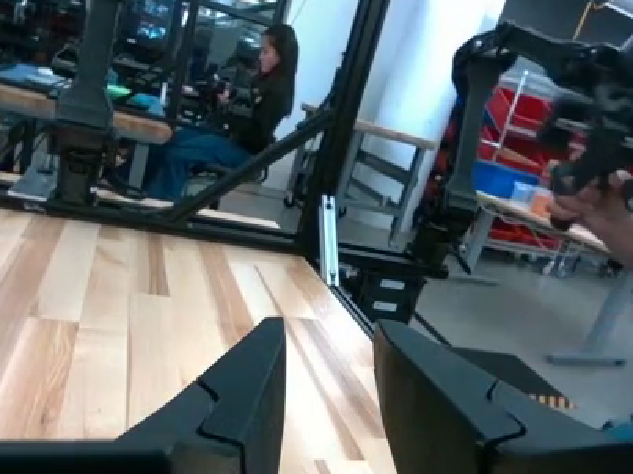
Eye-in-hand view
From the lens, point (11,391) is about 34 cm away.
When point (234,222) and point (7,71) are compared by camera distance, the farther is point (7,71).
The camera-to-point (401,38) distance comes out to 385 cm.
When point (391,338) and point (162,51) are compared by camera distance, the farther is point (162,51).
